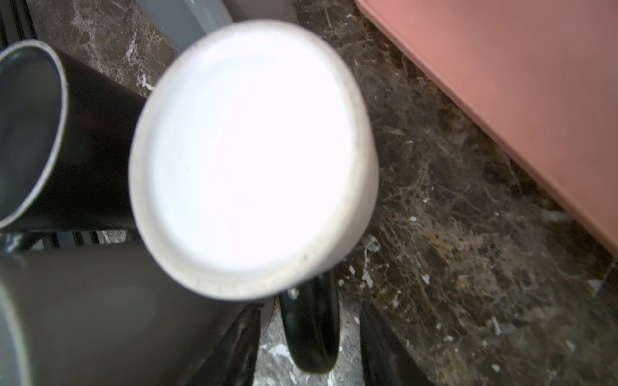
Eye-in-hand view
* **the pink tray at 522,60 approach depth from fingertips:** 8.4 cm.
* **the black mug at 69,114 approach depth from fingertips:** 2.6 cm.
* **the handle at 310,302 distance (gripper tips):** 1.6 cm.
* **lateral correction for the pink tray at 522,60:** Right.
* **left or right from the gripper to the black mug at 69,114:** Left.
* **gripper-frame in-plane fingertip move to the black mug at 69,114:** Left 9.1 cm; up 7.5 cm.
